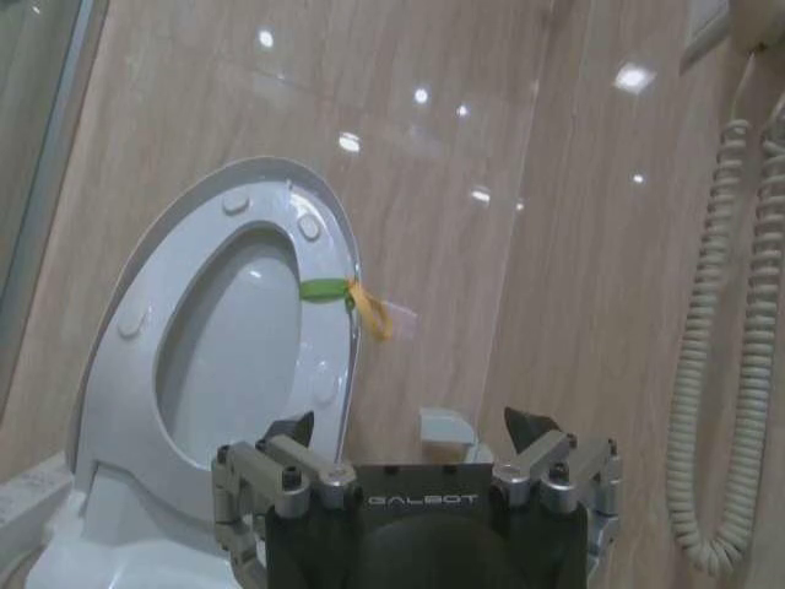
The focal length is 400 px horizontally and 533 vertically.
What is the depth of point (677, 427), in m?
0.326
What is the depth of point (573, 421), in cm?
50.3
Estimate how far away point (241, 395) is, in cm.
63.0
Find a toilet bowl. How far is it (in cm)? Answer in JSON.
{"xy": [211, 350], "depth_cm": 64.1}
